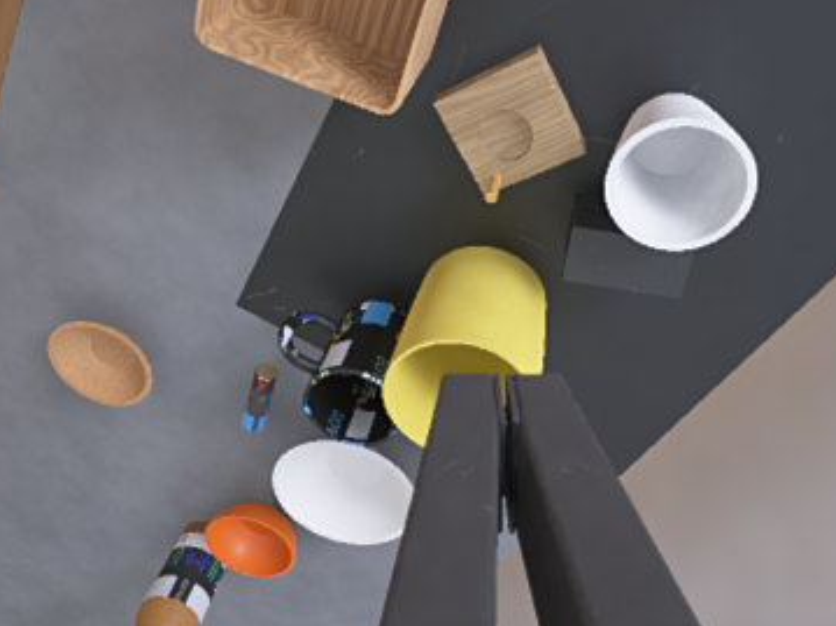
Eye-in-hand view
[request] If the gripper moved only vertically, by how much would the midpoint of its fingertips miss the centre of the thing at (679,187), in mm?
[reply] 116
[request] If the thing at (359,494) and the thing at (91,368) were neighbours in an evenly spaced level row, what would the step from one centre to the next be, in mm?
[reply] 228
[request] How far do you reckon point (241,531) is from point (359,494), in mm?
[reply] 150
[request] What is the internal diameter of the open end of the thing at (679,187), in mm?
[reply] 71
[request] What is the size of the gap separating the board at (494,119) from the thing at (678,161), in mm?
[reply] 21
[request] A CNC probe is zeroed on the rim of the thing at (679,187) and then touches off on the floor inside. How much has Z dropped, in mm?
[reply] 67
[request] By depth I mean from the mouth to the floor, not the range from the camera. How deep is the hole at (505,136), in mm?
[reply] 6
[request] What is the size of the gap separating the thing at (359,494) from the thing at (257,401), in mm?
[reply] 37
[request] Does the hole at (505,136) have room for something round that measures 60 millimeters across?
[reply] no
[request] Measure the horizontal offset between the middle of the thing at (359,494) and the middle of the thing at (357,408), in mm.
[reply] 144
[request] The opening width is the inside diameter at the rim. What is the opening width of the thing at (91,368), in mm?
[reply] 79
